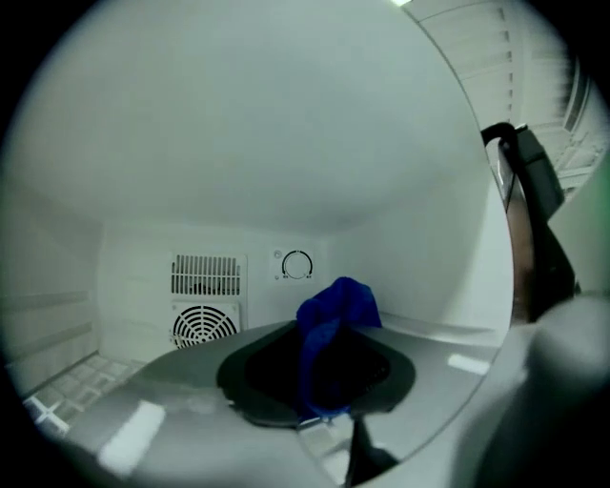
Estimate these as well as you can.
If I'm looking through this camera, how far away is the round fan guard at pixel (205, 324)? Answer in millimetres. 135mm.
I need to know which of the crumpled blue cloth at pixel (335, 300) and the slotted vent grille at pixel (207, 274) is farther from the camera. The slotted vent grille.
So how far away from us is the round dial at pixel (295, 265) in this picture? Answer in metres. 0.201m.
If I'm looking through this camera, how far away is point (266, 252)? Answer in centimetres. 18.7cm.
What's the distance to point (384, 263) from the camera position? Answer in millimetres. 134mm.
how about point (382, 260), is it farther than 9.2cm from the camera Yes.
